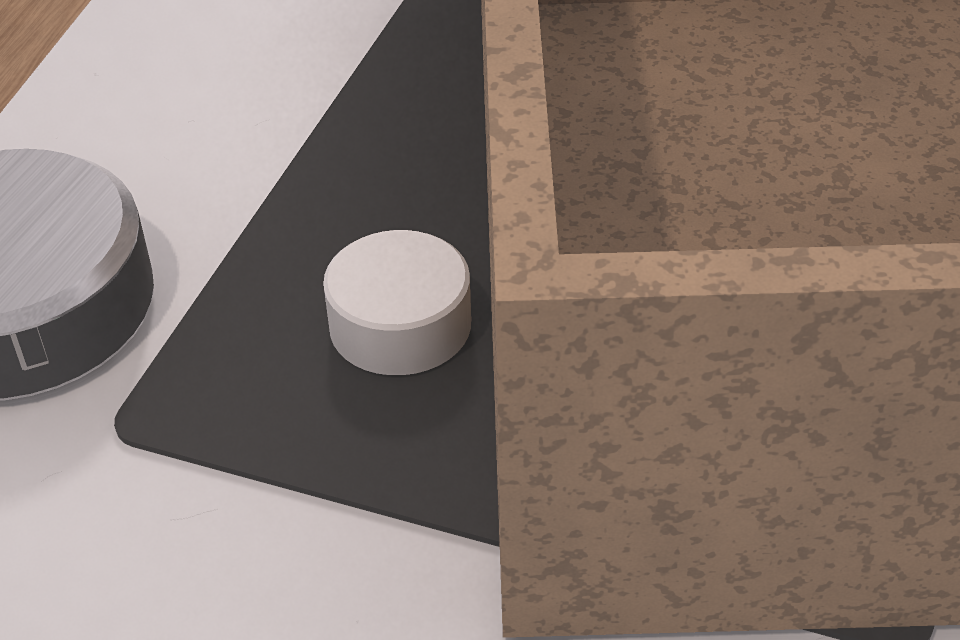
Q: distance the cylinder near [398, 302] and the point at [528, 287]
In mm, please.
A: Approx. 143 mm
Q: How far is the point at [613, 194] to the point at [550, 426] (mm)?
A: Approx. 190 mm
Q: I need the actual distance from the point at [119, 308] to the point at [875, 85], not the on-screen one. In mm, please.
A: Approx. 281 mm
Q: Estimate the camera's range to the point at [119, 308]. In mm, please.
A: Approx. 448 mm
